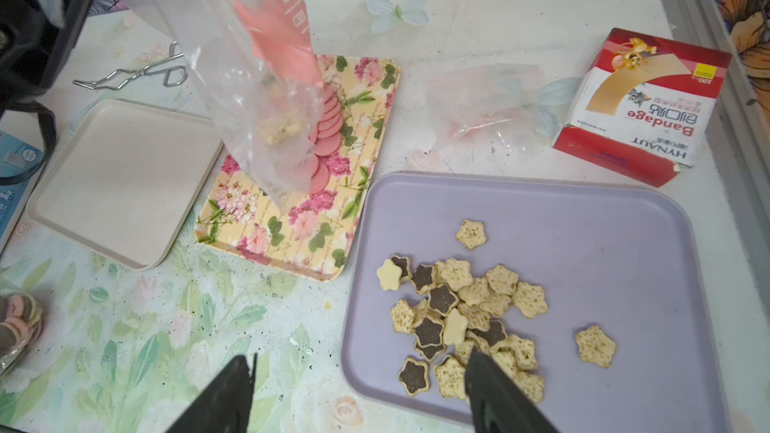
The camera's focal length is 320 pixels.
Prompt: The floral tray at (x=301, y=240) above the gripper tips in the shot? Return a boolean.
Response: true

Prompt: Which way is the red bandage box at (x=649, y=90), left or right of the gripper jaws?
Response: right

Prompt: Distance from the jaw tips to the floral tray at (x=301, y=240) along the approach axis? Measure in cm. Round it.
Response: 25 centimeters

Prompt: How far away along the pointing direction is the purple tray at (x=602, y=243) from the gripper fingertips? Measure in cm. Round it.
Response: 19 centimeters

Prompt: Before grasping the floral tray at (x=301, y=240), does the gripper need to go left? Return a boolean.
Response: true

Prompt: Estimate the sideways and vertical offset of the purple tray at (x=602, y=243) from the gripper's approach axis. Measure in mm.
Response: 233 millimeters right, 95 millimeters down

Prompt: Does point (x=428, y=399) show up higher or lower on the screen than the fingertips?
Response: lower

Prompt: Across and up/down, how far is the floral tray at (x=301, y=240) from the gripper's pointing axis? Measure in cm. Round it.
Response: 7 centimeters left, 13 centimeters down

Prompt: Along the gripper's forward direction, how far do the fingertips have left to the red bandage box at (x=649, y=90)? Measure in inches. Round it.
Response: 10 inches

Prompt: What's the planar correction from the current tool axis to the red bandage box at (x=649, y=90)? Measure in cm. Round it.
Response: 29 centimeters right, 3 centimeters up

